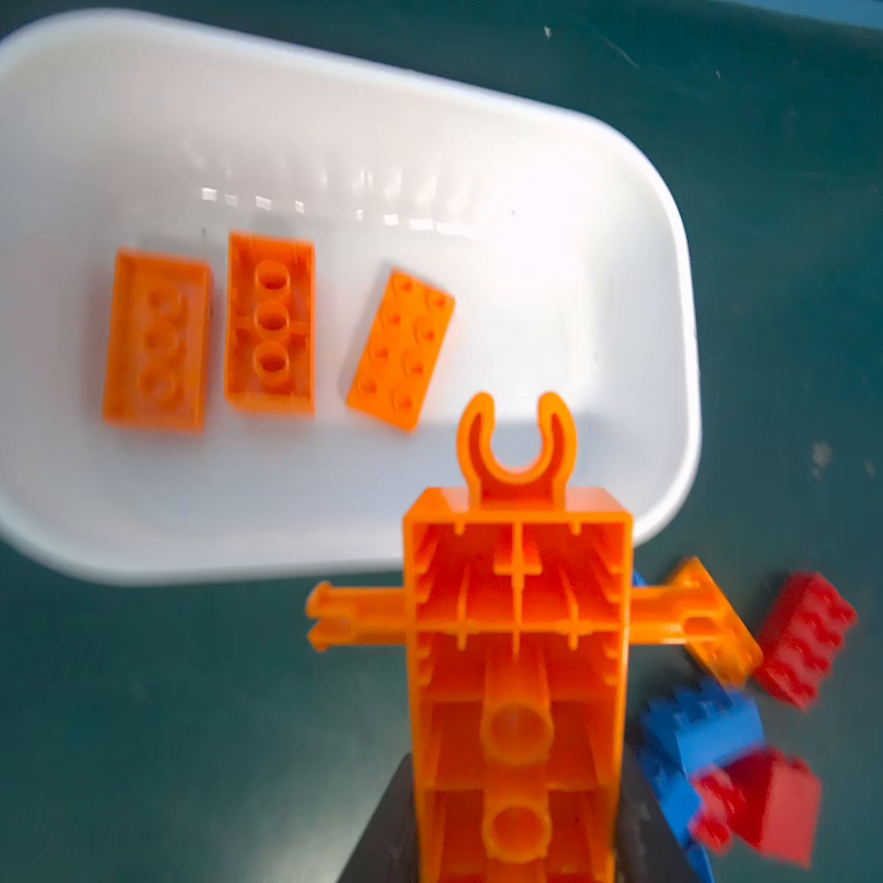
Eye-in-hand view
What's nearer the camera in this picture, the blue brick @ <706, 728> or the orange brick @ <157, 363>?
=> Between the blue brick @ <706, 728> and the orange brick @ <157, 363>, the lens is nearest to the orange brick.
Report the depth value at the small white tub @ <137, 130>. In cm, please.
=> From the viewpoint of this photo, the small white tub @ <137, 130> is 16.6 centimetres away.
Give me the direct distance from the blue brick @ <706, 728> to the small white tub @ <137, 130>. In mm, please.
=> Straight-line distance, the blue brick @ <706, 728> to the small white tub @ <137, 130>: 317 millimetres.
